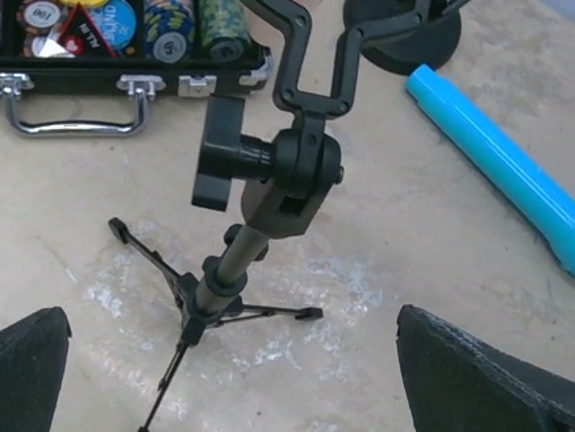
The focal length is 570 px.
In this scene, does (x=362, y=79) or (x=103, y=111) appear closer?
(x=103, y=111)

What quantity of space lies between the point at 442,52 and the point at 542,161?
0.433 ft

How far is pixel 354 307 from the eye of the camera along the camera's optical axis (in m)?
0.44

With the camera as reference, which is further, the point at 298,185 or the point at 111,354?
the point at 111,354

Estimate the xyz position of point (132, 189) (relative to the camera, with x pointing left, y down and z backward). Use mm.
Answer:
(118, -20, -427)

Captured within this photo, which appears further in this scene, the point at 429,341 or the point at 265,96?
the point at 265,96

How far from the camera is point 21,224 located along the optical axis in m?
0.40

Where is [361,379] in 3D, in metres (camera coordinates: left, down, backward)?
(-0.054, 0.121, -0.422)

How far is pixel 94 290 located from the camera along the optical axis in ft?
1.29

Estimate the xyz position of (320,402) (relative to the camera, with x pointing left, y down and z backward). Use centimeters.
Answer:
(-2.3, 13.5, -40.9)

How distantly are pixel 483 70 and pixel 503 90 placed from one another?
26mm

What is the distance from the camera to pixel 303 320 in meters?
0.43

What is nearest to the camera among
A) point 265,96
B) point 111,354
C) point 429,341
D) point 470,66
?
point 429,341

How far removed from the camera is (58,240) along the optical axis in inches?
15.73

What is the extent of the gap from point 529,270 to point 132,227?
1.071ft

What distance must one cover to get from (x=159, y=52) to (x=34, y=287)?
0.20 metres

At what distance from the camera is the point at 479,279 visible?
0.48 meters

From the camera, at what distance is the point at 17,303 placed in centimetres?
37.8

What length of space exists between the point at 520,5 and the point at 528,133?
142 millimetres

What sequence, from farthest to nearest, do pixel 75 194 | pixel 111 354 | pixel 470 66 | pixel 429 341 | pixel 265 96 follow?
1. pixel 470 66
2. pixel 265 96
3. pixel 75 194
4. pixel 111 354
5. pixel 429 341

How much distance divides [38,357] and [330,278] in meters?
0.34

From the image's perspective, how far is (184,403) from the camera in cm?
38.5

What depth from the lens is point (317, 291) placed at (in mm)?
437
